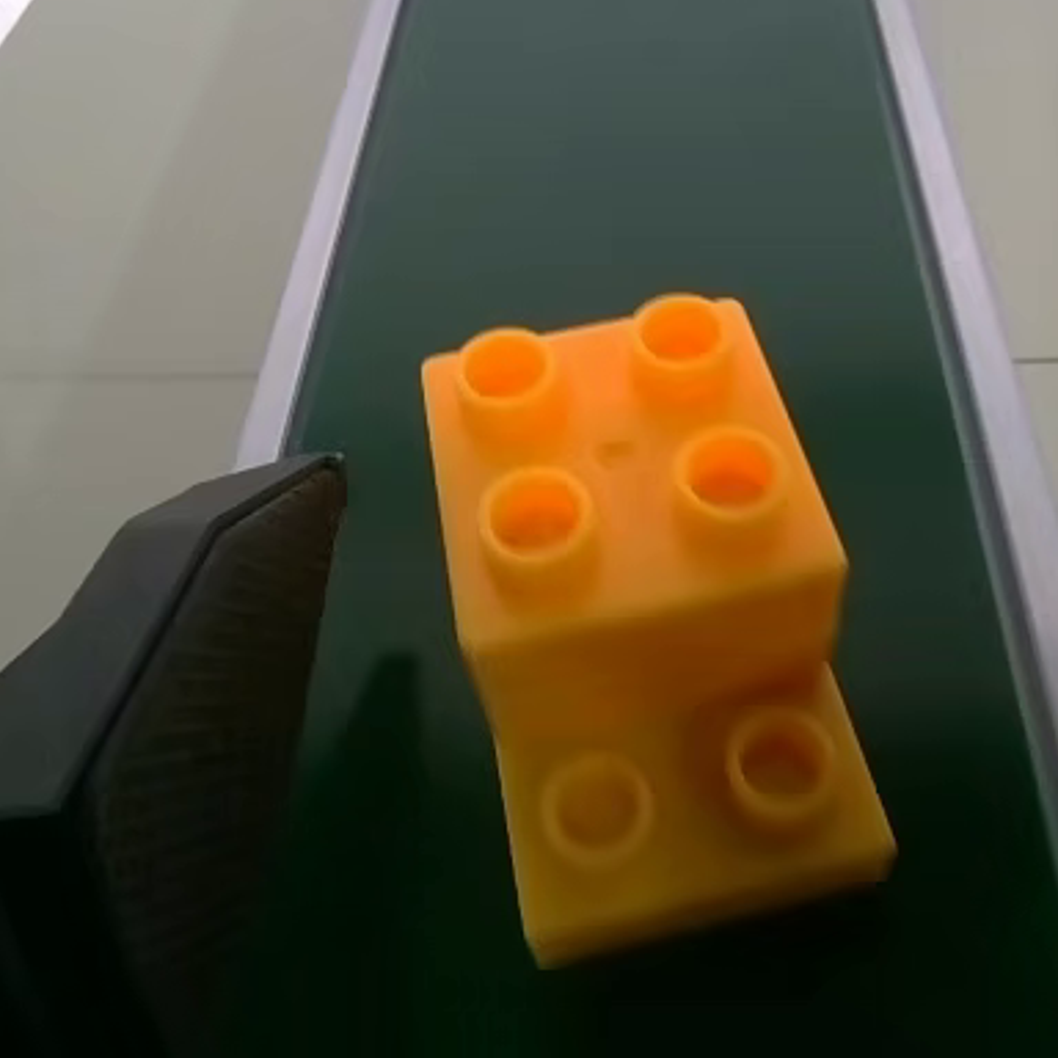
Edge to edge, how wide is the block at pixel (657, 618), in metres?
0.028 m

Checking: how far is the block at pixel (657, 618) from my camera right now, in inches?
3.1 in

